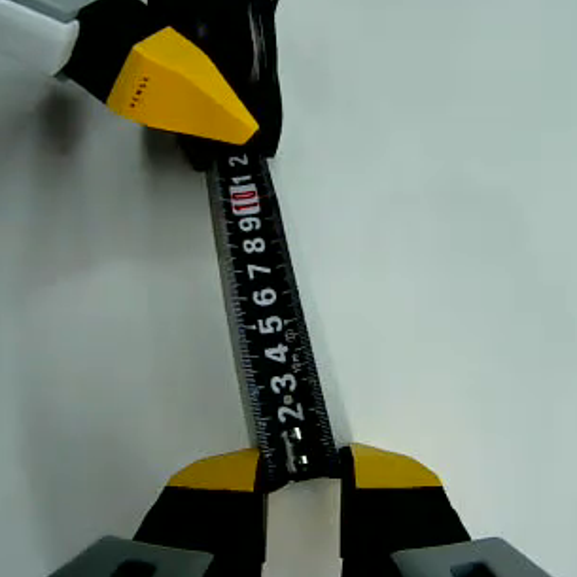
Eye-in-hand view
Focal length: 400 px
(1) Edge to edge, how wide is the black tape measure at (x=271, y=343) (centimetres)? No need to be exact. Number only.
Solution: 2
(2) Let me know the depth of the black tape measure at (x=271, y=343). (in centimetres) No need to be exact. Number only.
Solution: 12
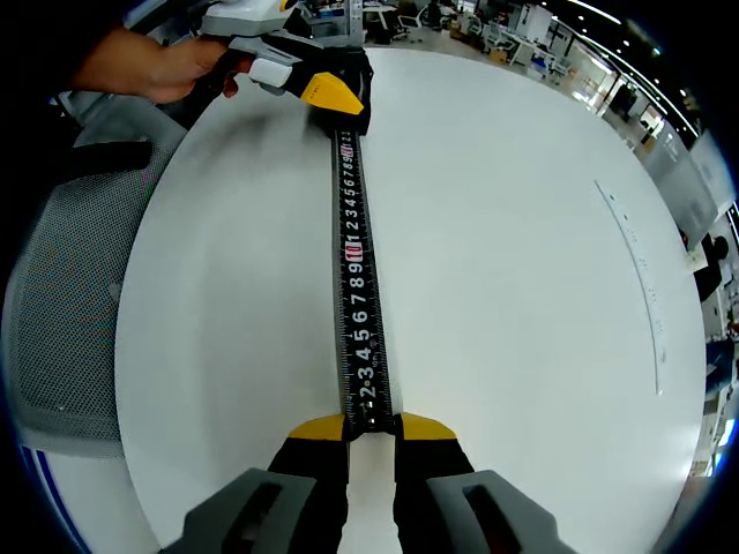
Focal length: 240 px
(3) Let me know the depth of the black tape measure at (x=360, y=337). (in centimetres) No need to be exact. Number only.
Solution: 12
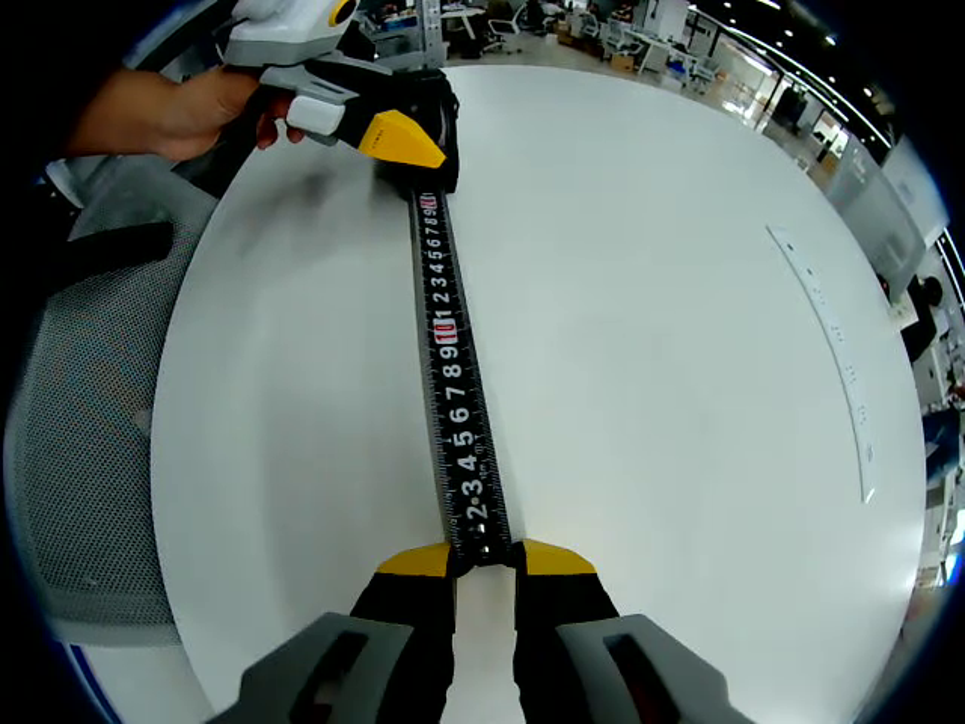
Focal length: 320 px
(4) Let me know the depth of the black tape measure at (x=463, y=453). (in centimetres) No need to be exact. Number only.
Solution: 12
